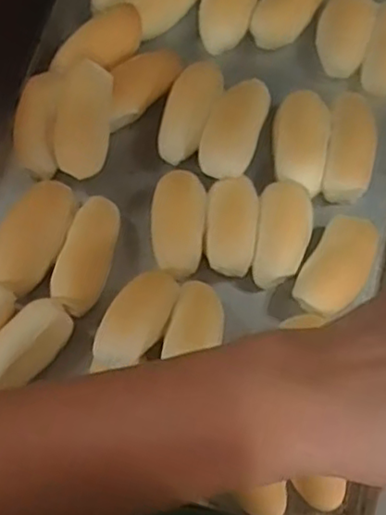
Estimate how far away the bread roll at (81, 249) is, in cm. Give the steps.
Opposite edges: (111, 201), (66, 309)
True span ≈ 8.7 cm
Span in pixels = √((111 - 66)² + (309 - 201)²) = 117 px
Focal length ≈ 630 px
Depth = focal length × true span / span in pixels = 630 × 8.7 / 117 = 46.8 cm
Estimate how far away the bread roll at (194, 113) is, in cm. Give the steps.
Opposite edges: (210, 61), (164, 161)
True span ≈ 8.7 cm
Span in pixels = √((210 - 164)² + (161 - 61)²) = 110 px
Depth = focal length × true span / span in pixels = 630 × 8.7 / 110 = 49.8 cm
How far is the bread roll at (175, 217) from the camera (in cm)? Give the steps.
Opposite edges: (185, 170), (177, 277)
True span ≈ 8.1 cm
Span in pixels = √((185 - 177)² + (277 - 170)²) = 107 px
Depth = focal length × true span / span in pixels = 630 × 8.1 / 107 = 47.7 cm
